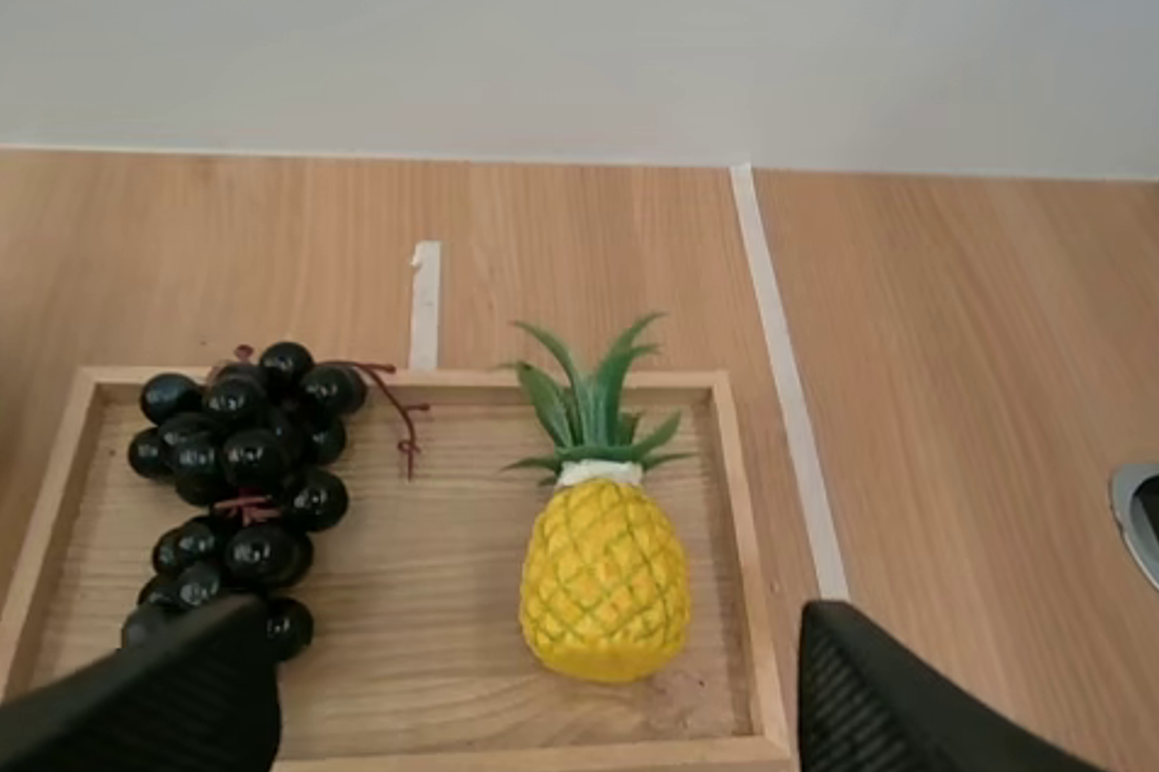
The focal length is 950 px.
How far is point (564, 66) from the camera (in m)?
0.447
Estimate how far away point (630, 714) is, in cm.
33.2
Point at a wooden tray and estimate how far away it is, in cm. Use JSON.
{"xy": [419, 693], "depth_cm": 32.8}
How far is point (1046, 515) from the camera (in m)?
0.410
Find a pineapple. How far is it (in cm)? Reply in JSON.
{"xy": [606, 583], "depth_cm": 29.8}
